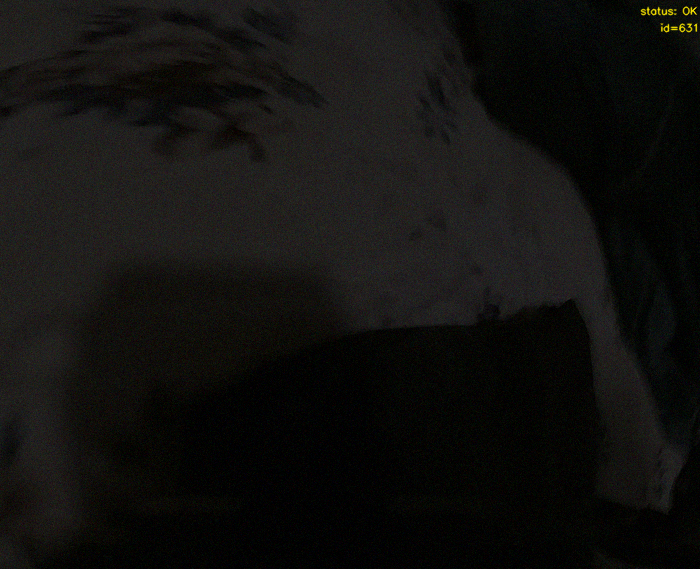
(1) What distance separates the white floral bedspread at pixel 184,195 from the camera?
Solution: Estimated at 0.159 metres.
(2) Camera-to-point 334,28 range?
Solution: 0.304 metres.
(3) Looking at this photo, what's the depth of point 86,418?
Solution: 0.102 metres from the camera.
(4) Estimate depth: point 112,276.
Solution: 0.127 metres.
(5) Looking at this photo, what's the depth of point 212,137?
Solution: 0.182 metres from the camera.
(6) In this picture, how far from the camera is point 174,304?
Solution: Maybe 0.138 metres.
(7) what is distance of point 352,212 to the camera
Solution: I'd estimate 0.207 metres.
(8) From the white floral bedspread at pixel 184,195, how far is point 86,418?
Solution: It comes to 0.107 metres.
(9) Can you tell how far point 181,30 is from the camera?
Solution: I'd estimate 0.211 metres.
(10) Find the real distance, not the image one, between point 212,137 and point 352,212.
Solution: Estimated: 0.087 metres.
